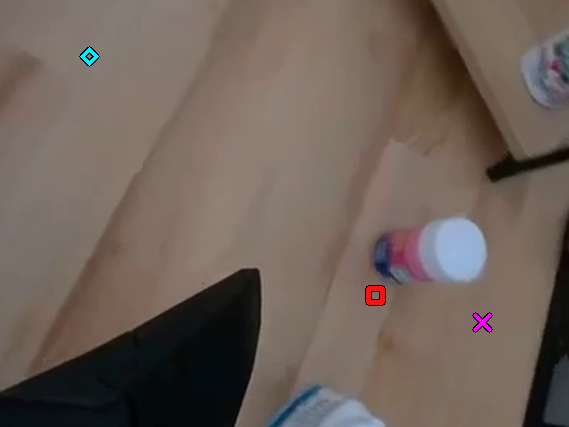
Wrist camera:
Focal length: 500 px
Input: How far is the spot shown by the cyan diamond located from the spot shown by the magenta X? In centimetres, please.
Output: 32.6
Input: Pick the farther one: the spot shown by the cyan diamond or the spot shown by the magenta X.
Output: spot shown by the magenta X
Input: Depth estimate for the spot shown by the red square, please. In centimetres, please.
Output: 34.7
